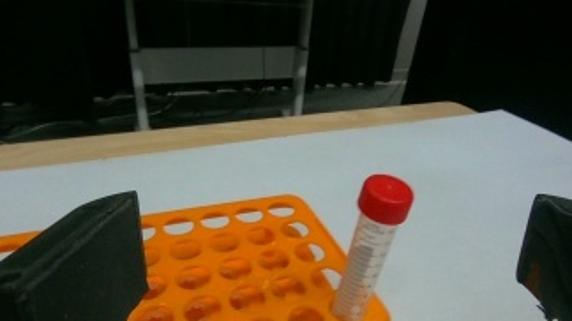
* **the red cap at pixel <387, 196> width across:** 1.9 cm
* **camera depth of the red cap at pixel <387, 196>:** 15.0 cm
